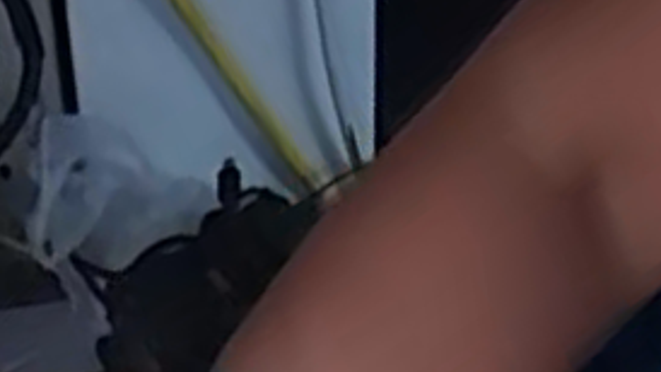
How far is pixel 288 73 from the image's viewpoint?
29.13 inches

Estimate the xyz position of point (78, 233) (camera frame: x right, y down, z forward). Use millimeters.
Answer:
(-121, 23, 724)

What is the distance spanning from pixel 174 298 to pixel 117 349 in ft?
0.15

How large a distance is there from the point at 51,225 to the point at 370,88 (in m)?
0.17

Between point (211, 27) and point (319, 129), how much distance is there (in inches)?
2.89

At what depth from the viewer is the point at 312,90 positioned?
743mm

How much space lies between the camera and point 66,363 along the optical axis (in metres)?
0.72

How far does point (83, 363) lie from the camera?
28.37 inches

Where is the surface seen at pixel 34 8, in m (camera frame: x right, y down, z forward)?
(-0.150, -0.090, 0.765)

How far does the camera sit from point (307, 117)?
74.7 cm

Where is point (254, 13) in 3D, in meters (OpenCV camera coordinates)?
(-0.037, -0.083, 0.730)

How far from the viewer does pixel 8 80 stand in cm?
78.6

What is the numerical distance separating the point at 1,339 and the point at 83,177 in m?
0.09

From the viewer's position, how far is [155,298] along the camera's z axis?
27.66 inches

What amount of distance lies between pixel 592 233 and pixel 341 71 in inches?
15.13

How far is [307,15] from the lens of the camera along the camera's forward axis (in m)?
0.72

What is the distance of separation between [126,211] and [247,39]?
102mm

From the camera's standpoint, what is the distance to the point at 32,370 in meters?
0.72
